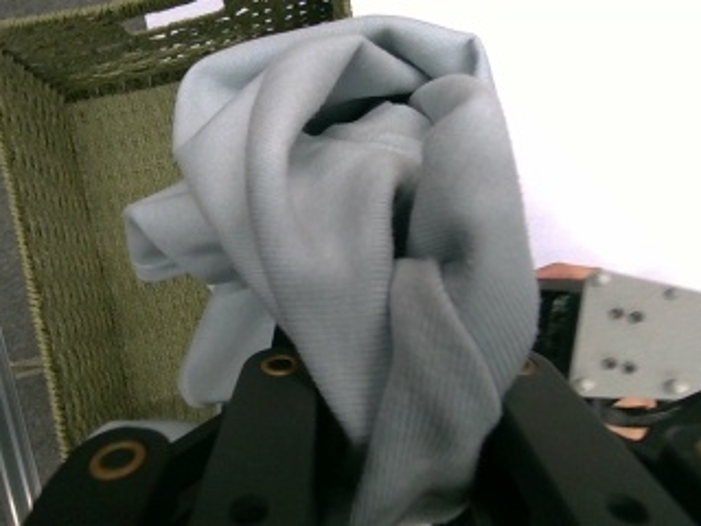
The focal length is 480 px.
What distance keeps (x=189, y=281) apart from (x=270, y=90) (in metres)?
0.365

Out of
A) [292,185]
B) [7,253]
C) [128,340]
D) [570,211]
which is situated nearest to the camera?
[292,185]

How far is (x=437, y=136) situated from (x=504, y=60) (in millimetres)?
423

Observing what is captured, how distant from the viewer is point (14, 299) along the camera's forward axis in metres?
1.046

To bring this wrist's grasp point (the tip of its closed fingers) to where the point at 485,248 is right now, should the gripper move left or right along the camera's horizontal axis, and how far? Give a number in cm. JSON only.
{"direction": "right", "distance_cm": 1.6}

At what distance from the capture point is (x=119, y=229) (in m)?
0.417

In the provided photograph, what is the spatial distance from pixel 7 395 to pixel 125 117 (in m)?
0.957

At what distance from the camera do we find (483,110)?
0.076 m

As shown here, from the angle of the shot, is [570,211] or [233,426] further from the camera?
[570,211]

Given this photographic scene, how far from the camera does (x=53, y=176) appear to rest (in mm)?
364

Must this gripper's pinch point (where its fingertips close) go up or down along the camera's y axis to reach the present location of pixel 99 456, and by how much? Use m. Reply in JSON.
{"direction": "down", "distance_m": 0.018}

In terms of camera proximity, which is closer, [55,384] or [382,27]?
[382,27]

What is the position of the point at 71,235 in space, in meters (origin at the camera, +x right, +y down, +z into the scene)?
(-0.227, -0.022, 0.371)

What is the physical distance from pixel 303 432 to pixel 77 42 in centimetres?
39.8

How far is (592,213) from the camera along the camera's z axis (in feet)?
1.485

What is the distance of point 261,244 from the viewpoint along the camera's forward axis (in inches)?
2.95

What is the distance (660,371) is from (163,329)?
0.367 m

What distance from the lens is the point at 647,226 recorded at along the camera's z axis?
0.456m

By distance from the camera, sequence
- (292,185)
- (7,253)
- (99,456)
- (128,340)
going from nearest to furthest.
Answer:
1. (99,456)
2. (292,185)
3. (128,340)
4. (7,253)

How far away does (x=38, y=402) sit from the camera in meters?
1.061

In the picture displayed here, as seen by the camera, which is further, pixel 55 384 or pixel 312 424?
pixel 55 384

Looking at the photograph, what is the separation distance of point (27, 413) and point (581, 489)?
1.313m

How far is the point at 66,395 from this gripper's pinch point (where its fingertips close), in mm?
301

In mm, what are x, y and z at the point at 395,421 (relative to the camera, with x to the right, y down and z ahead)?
(6, 23, 69)

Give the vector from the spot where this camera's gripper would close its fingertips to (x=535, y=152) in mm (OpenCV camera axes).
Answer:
(167, -110, 334)

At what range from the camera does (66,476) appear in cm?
5.6

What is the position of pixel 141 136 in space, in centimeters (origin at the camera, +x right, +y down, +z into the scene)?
(-19.0, -11.4, 41.8)
